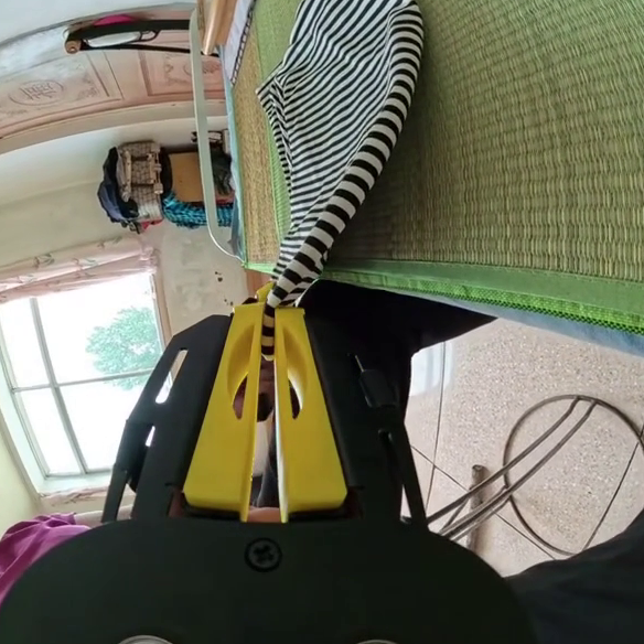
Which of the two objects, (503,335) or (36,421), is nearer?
(503,335)

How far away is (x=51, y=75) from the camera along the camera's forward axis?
818 mm

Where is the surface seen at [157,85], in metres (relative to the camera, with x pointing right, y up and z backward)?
(-0.921, 1.430, -1.332)

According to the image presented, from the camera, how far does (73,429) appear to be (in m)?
3.007

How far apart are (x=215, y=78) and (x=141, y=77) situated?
43.6 centimetres

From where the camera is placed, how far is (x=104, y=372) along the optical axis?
3022 millimetres

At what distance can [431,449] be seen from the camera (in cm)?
110.1

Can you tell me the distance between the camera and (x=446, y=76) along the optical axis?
174mm

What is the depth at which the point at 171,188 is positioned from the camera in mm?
2103

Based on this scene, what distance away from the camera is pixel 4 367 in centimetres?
245.7

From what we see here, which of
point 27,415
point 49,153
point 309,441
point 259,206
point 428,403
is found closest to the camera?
point 309,441

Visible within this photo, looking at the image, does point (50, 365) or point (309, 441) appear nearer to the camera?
point (309, 441)

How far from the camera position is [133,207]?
1925 millimetres

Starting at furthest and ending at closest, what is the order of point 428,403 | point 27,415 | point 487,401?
point 27,415
point 428,403
point 487,401

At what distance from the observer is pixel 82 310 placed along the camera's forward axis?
2.746 metres

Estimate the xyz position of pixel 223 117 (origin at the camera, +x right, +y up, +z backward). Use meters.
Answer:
(-0.648, 1.459, -1.824)

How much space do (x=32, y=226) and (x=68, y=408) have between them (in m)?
2.288

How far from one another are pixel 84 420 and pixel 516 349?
4.371m

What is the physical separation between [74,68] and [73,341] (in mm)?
2982

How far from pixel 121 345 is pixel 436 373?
332.5 centimetres

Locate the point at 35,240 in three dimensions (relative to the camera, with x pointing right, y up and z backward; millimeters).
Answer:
(-2897, 842, -2195)

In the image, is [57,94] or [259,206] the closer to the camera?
[259,206]

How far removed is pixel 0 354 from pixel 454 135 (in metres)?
4.585
